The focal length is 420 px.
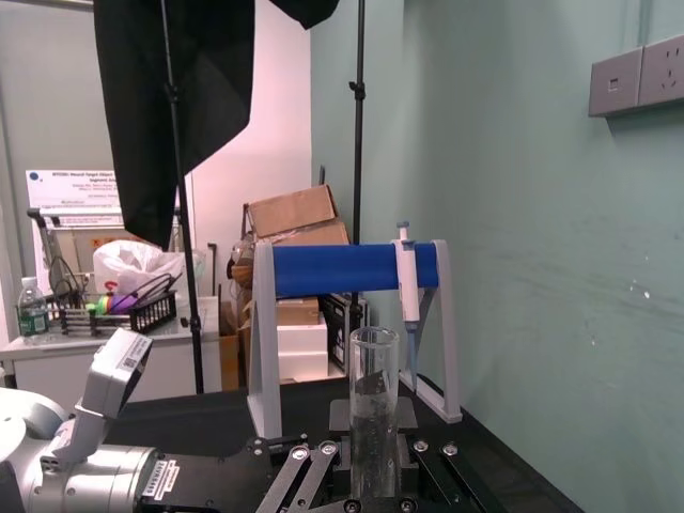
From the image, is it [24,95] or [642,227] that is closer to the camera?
[642,227]

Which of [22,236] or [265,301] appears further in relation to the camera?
[22,236]

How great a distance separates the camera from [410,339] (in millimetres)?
634

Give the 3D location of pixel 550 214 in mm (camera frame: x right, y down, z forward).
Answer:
(416, -100, 852)

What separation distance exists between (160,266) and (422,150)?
93.3cm

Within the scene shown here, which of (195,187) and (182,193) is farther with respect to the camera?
(195,187)

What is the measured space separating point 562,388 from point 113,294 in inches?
50.51

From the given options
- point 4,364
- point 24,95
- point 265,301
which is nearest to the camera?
point 265,301

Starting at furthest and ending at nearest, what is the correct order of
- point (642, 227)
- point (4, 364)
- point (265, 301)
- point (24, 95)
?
point (24, 95), point (4, 364), point (642, 227), point (265, 301)

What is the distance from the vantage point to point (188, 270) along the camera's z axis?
1127 mm

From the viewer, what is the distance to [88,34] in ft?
7.90

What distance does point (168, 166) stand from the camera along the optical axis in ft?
3.67

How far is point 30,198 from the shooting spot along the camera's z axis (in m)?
2.44

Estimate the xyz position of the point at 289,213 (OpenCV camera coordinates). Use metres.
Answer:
(-0.248, -0.218, 1.829)

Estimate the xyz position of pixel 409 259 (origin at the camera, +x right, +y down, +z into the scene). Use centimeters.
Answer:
(9.3, -0.6, 61.4)

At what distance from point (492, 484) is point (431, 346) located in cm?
80.7

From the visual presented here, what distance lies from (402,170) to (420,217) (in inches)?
8.19

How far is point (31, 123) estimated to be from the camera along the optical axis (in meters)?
2.39

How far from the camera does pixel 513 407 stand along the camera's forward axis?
990 mm

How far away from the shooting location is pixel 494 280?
1.04 m

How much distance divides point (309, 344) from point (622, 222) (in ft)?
4.28

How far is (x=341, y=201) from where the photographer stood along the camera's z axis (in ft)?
7.13

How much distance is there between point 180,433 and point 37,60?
2697 millimetres
